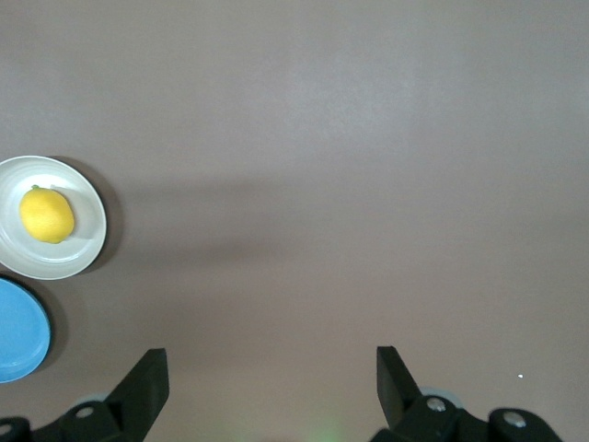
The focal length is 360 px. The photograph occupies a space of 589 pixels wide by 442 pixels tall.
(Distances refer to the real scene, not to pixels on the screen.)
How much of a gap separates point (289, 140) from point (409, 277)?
0.314 meters

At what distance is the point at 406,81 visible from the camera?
21.59 inches

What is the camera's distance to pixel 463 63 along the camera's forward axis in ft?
1.787

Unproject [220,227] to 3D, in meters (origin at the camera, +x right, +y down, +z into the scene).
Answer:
(-0.127, 0.009, 0.593)

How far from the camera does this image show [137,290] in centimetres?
61.5

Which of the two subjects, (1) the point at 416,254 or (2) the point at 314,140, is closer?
(2) the point at 314,140

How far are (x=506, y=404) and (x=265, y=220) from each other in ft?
1.962

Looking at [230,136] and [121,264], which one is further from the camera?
[121,264]

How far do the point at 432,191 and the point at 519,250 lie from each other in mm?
197

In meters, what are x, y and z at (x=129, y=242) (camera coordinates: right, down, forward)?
(-0.280, 0.034, 0.594)

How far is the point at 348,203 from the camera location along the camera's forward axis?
591 mm

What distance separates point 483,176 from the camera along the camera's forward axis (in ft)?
1.926

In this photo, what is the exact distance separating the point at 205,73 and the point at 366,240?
1.214 ft

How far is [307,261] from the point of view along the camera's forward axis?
0.612 meters

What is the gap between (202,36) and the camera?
0.524 m

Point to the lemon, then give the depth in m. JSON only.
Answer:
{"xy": [46, 216], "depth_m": 0.516}

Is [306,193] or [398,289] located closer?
[306,193]

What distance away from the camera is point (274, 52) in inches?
20.97
